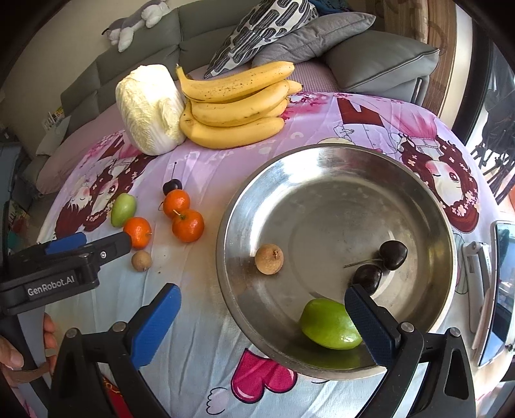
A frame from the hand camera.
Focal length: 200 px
1. Give the pixel coordinates of the steel bowl.
(232, 206)
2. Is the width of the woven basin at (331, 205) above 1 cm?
not found
3. what is distance of the green fruit at (328, 323) to the camera
I need it in cm. Number only.
12.5
4. Find a longan. Give the pixel, then the depth in cm.
(269, 259), 16.6 cm
